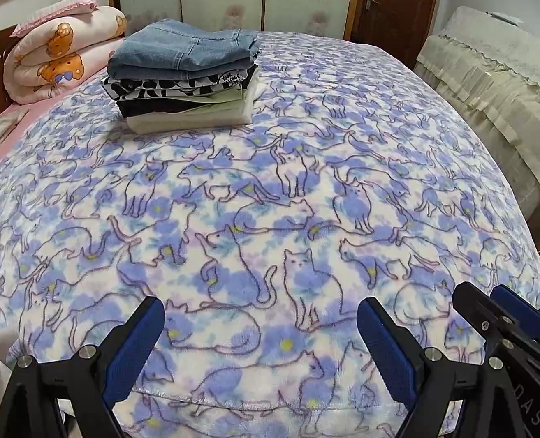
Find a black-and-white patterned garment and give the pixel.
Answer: (176, 86)
